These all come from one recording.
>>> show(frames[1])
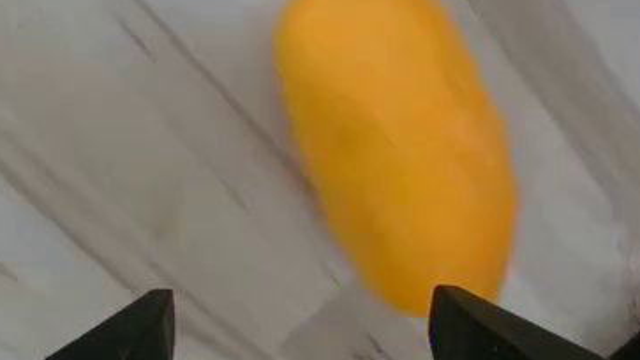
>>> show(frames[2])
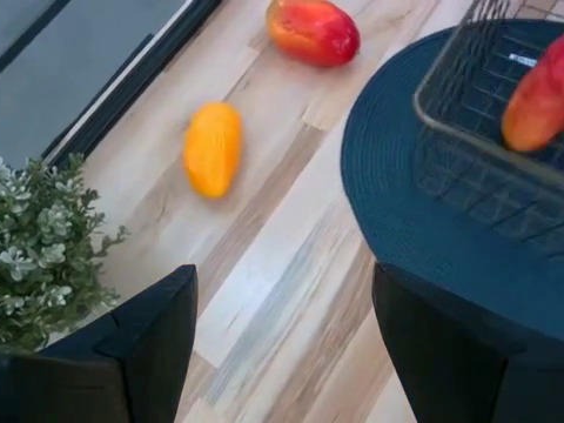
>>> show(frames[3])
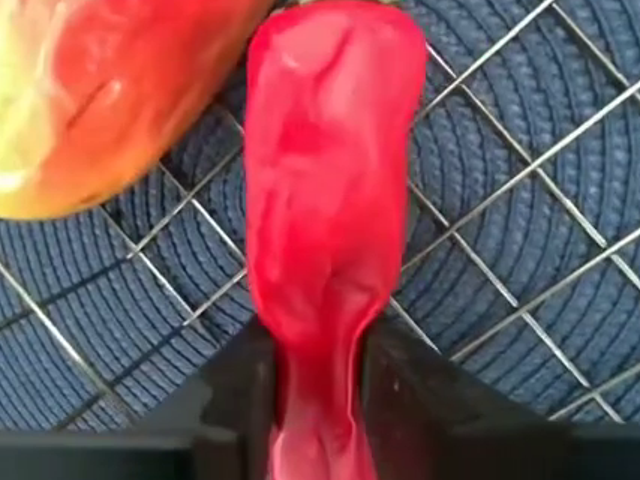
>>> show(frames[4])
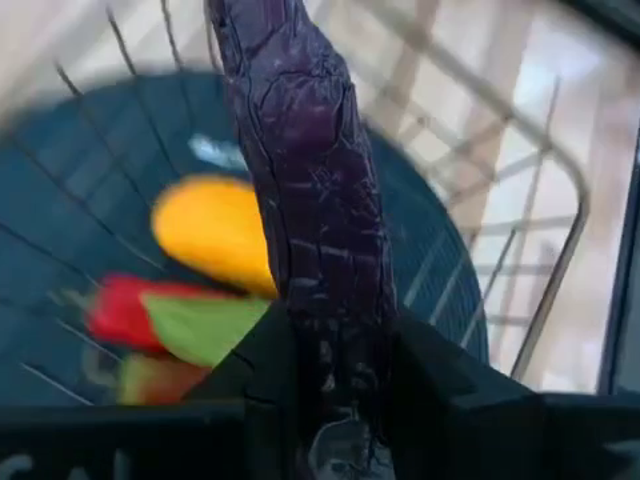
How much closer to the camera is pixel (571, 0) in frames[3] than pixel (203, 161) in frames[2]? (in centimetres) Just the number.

25.4

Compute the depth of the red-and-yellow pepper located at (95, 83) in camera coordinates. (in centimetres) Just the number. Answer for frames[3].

9.2

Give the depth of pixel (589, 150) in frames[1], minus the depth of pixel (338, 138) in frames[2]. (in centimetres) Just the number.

-21.1

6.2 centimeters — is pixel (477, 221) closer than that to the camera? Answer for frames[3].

No

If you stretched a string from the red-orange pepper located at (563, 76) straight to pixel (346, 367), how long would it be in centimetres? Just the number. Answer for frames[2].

31.1

